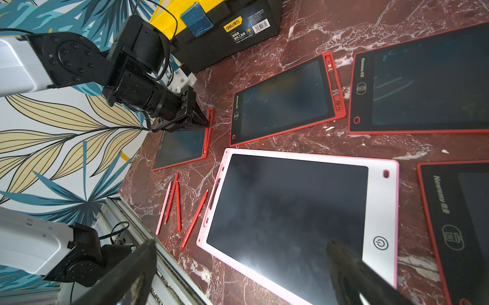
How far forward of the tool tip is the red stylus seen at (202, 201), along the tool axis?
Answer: 0.213 meters
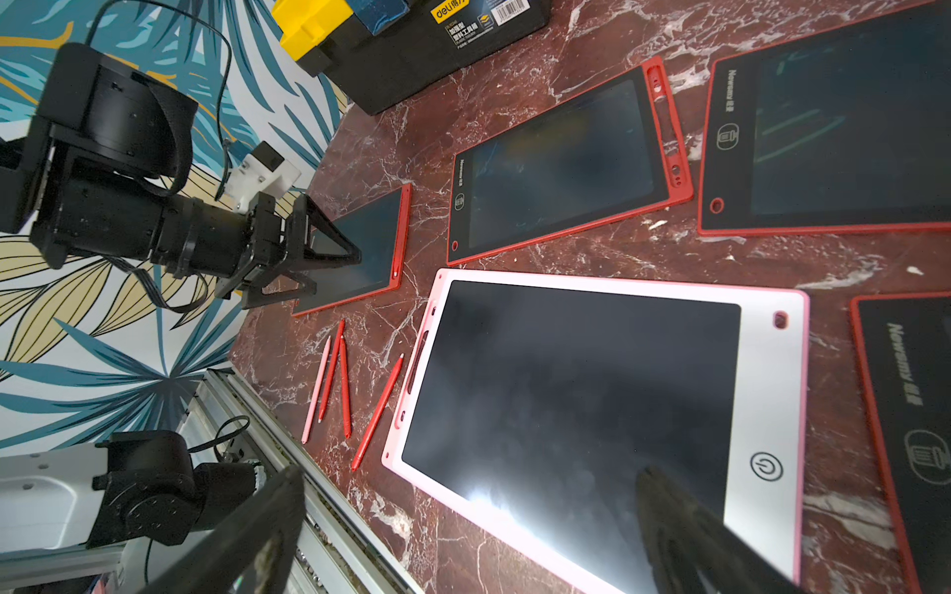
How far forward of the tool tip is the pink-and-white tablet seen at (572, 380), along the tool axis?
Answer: 0.130 meters
